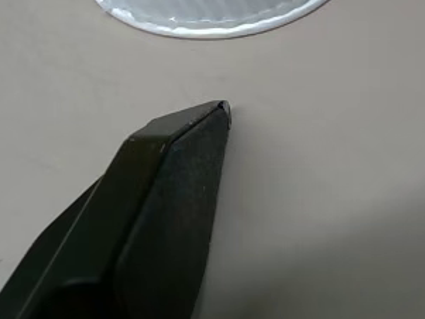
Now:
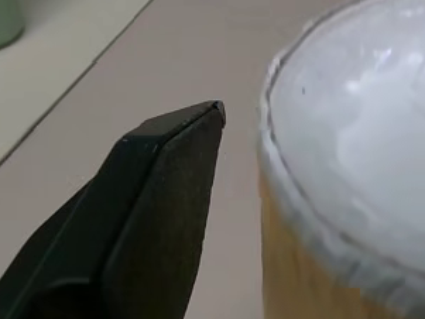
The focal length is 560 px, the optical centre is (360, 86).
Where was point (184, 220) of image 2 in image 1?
on the gripper
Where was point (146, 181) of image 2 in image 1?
on the gripper
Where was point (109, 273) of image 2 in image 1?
on the gripper
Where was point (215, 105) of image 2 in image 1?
on the gripper
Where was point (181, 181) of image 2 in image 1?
on the gripper
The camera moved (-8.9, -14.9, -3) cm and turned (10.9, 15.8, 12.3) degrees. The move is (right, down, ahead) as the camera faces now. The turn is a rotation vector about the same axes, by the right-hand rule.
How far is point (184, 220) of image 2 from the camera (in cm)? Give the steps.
In image 1: it moves with the camera, so can't triangulate
Depth by eye ≈ 7.9 cm
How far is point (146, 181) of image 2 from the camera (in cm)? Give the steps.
In image 1: it moves with the camera, so can't triangulate
Depth by eye ≈ 6.8 cm
